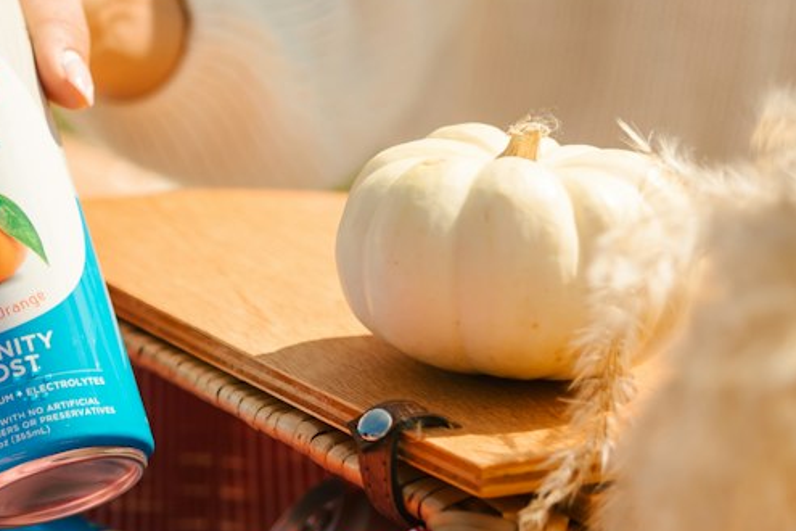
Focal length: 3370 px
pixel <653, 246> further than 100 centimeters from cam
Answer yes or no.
no
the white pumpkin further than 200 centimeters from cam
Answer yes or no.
no
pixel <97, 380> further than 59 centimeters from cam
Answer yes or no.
yes
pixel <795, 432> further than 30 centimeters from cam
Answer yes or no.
yes
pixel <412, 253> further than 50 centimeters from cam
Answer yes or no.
yes
